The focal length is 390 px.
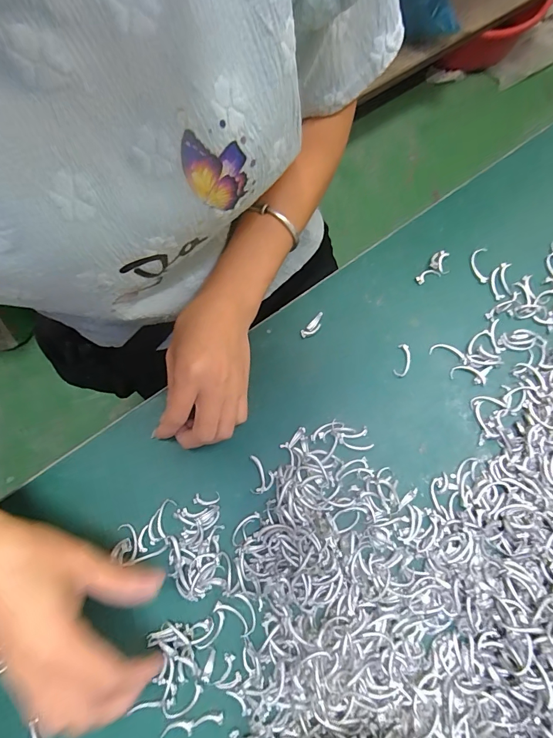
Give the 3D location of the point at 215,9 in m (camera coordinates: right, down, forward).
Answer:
(-0.028, -0.168, 0.182)

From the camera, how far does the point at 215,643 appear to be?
28.9cm

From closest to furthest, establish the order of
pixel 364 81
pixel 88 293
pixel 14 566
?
pixel 14 566, pixel 88 293, pixel 364 81

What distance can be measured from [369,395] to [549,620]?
0.655ft

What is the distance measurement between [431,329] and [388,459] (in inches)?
4.87

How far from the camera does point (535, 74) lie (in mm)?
1329

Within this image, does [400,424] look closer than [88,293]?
No

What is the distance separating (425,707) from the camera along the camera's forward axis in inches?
10.73

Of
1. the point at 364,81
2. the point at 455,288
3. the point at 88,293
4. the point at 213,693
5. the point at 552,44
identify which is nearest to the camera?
the point at 88,293

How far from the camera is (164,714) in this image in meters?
0.28

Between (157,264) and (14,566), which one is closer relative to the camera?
(14,566)

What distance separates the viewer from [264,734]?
10.77 inches

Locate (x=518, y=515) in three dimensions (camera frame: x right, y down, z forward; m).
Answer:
(0.188, 0.113, 0.304)

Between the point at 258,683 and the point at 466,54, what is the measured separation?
1750 mm

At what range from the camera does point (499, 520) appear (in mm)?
306

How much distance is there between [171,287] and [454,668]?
36.5cm

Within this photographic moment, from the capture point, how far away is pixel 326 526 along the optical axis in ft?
1.01

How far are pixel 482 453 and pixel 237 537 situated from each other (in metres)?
0.22

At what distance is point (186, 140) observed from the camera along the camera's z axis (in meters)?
0.21

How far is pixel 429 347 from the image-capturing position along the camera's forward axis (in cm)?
35.3

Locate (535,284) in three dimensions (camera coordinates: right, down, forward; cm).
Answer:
(24.3, -7.9, 36.7)

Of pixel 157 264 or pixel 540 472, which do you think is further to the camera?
pixel 540 472

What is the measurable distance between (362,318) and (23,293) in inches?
10.31
